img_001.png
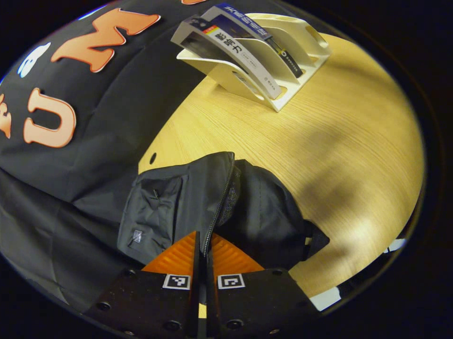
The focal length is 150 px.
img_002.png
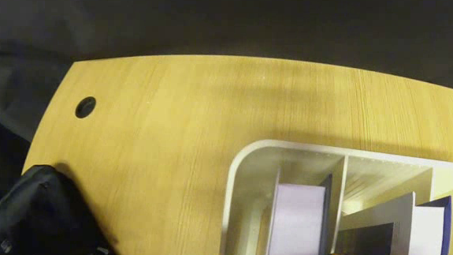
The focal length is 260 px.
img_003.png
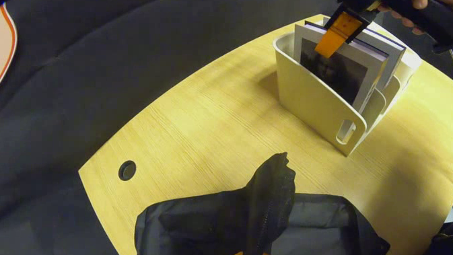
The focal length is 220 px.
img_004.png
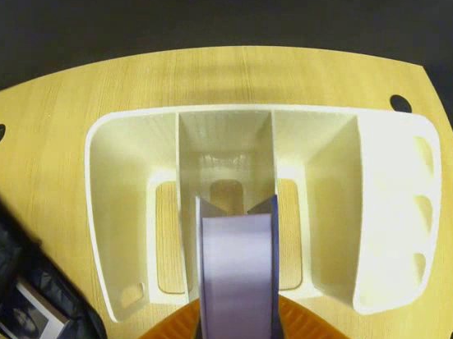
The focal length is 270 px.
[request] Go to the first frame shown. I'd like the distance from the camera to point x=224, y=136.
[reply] 33.3cm
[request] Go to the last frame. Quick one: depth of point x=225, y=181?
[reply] 36.0cm
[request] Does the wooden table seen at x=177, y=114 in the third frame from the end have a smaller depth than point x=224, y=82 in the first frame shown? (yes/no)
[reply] no
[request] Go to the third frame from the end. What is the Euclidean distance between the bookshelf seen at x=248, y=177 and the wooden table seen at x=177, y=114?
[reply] 24.7cm
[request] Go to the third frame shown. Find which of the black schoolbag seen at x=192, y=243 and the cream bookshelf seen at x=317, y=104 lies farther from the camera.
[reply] the cream bookshelf
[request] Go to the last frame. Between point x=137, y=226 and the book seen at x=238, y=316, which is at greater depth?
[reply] point x=137, y=226
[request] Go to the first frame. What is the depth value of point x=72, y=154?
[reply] 42.9cm
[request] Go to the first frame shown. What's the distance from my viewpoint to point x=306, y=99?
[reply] 23.0cm
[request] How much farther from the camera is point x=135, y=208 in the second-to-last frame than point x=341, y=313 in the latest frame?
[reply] 13.2cm
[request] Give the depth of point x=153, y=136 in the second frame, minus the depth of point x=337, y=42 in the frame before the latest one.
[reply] 15.5cm
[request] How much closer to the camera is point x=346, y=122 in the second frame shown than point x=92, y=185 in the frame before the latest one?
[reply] 14.0cm
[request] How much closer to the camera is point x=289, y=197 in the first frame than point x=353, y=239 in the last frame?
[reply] 4.2cm
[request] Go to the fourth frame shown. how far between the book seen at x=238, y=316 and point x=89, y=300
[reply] 33.7cm
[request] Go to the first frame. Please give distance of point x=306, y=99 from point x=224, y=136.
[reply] 20.1cm
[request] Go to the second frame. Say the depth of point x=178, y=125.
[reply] 41.6cm
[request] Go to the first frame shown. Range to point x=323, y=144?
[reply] 19.3cm
